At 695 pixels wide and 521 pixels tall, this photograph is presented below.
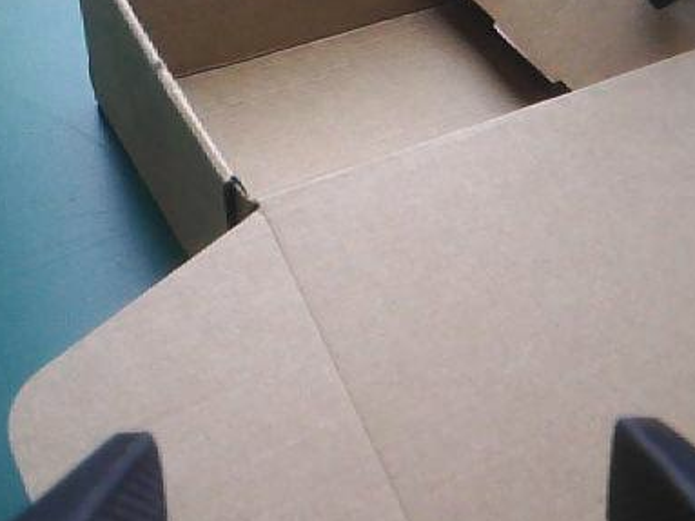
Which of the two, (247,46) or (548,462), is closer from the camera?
(548,462)

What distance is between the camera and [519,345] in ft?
1.006

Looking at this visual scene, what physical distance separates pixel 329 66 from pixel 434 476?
0.295 metres

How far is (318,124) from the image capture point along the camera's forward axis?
0.479 m

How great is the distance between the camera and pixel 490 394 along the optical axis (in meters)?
0.297

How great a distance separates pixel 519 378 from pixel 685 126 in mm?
138

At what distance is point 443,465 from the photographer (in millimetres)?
284

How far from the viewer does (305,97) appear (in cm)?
49.4

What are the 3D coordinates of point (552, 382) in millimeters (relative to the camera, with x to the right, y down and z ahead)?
(70, 42, 305)

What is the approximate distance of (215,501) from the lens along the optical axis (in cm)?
26.4

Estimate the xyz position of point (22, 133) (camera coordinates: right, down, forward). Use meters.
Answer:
(-0.162, -0.064, 0.456)

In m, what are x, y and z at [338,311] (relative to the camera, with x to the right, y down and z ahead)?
(-0.003, 0.017, 0.295)

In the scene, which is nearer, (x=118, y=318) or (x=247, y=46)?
(x=118, y=318)

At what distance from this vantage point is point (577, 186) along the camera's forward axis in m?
0.338

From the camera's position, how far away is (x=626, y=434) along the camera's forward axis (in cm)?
11.0

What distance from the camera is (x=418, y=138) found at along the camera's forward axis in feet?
1.565

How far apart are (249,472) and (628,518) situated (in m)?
0.175

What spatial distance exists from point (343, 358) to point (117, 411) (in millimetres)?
71

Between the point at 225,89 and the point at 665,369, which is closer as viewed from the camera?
the point at 665,369

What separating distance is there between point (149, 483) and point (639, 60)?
1.287 feet

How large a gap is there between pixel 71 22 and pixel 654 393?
38.3 centimetres
